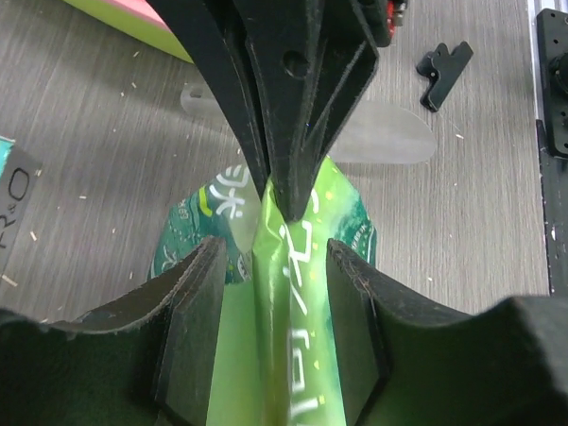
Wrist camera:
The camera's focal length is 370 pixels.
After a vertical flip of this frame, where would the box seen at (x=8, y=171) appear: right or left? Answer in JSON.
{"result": "left"}
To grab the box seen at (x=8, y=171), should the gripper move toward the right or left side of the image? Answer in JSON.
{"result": "left"}
